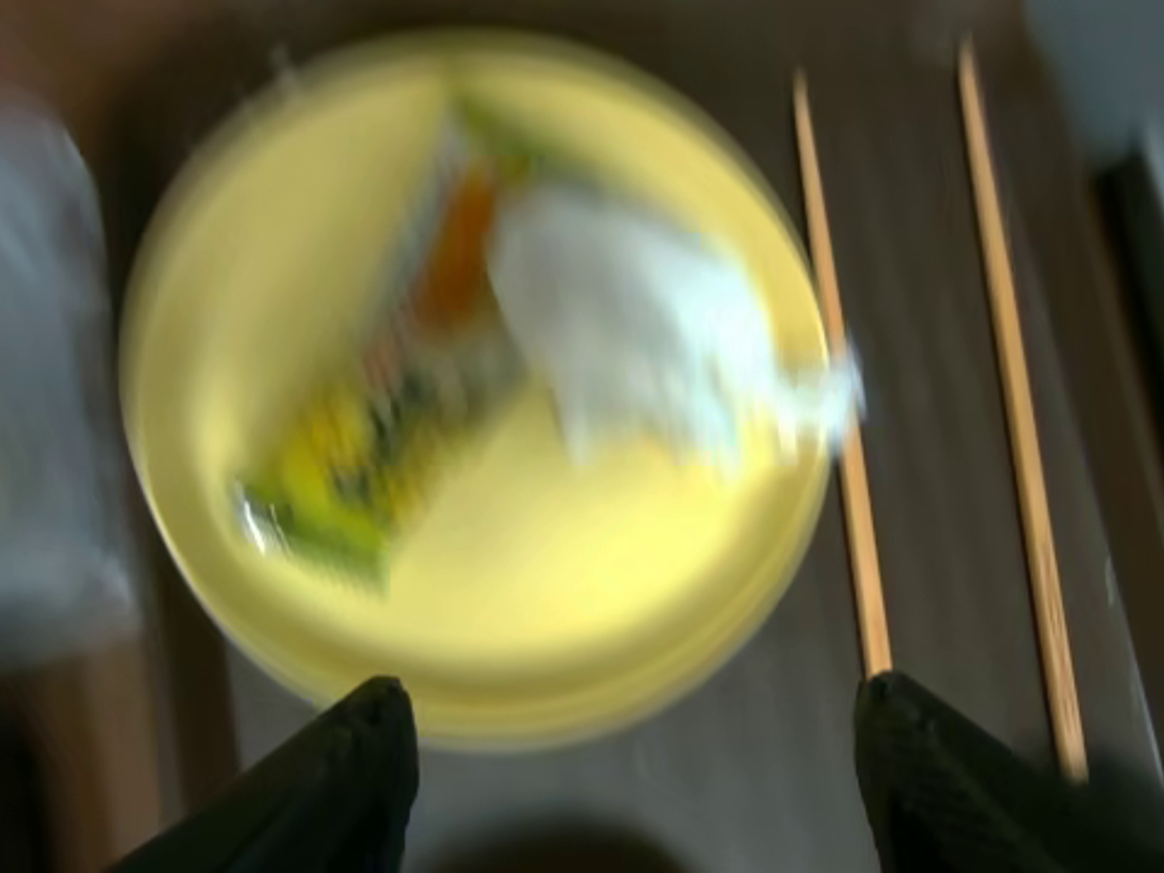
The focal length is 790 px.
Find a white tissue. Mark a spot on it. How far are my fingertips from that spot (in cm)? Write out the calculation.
Where the fingertips would meet: at (621, 716), depth ≈ 9.5 cm
White tissue: at (631, 306), depth ≈ 20.6 cm
Forward = object depth − fingertip depth = 20.6 − 9.5 = 11.1 cm
Right of the fingertips ≈ 0.2 cm
Down from the fingertips ≈ -6.8 cm
Straight-line distance = √(forward² + right² + down²) = √(11.1² + 0.2² + (-6.8)²) = 13.0 cm
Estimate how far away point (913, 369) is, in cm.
25.4
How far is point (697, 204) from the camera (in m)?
0.236
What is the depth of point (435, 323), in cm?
21.2
